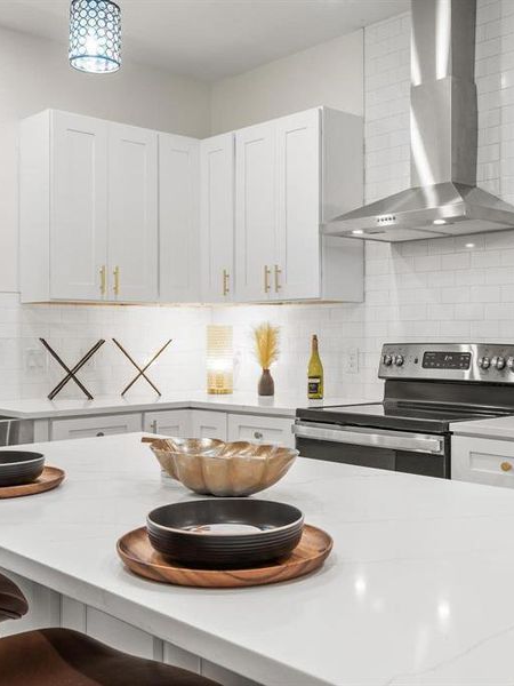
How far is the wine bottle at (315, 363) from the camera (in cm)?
455.5
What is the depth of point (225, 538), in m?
1.125
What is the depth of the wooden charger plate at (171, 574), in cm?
110.4
